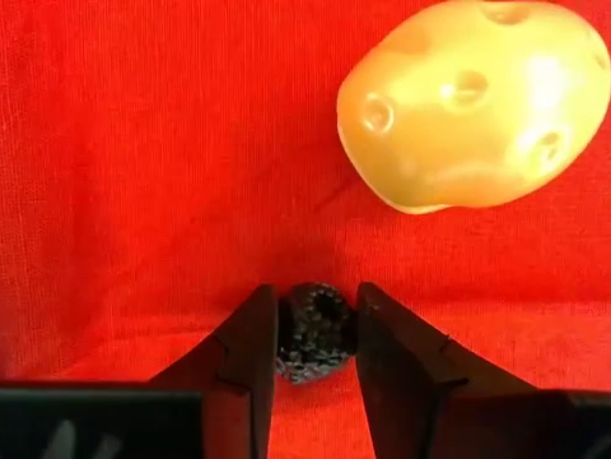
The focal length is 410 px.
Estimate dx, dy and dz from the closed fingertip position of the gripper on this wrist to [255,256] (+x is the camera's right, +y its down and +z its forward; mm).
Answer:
(-16, -13, 3)

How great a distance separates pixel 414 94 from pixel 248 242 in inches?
2.20

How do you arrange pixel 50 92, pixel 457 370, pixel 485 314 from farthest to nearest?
1. pixel 485 314
2. pixel 50 92
3. pixel 457 370

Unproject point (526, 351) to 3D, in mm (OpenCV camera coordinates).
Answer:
(64, 36, 124)

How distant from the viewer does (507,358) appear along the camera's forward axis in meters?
0.12

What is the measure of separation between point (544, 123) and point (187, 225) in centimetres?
8.4

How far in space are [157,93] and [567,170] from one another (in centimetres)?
11.2

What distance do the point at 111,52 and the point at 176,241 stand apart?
0.167ft

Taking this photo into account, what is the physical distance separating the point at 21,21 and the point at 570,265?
161 mm

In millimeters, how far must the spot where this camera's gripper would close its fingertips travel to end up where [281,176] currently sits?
35

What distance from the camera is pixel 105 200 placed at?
10.6 cm

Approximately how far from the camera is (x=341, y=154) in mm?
111

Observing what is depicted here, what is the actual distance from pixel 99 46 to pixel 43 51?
1.4cm

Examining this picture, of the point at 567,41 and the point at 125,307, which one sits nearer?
the point at 567,41

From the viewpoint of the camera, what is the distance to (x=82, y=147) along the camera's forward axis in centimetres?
10.3

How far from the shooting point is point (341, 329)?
0.10 m

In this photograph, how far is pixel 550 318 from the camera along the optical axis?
0.405 ft

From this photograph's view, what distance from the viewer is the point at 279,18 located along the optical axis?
105 mm

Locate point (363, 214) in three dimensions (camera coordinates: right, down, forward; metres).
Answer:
(0.015, -0.004, 0.114)

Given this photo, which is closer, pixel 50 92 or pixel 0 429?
pixel 0 429

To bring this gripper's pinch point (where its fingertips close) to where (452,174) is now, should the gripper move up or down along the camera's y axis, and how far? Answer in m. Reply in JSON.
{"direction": "up", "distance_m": 0.032}

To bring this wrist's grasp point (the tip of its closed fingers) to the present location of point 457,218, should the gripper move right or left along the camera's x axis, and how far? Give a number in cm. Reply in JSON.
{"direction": "right", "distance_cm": 4.0}

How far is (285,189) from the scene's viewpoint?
0.11 m

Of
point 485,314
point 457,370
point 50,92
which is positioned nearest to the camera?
point 457,370

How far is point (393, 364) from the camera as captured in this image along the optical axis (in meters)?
0.07

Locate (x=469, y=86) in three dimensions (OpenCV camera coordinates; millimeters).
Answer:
(30, -27, 79)

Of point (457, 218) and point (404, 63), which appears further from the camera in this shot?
point (457, 218)
